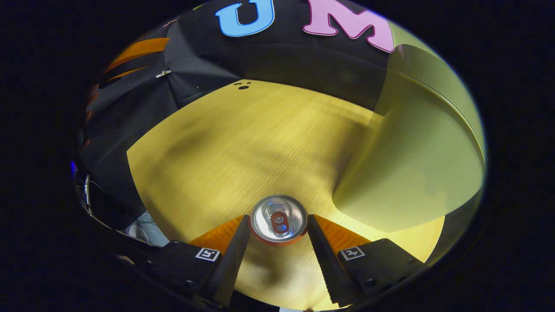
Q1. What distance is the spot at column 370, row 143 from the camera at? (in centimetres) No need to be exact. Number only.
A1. 13

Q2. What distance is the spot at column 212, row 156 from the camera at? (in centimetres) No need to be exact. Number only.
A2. 31

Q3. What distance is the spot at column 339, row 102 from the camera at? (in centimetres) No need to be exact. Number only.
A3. 49

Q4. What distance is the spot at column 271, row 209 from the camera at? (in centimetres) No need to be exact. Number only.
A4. 13

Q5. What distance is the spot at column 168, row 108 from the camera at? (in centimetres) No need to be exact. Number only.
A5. 58

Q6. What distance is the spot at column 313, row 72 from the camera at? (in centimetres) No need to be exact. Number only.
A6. 44

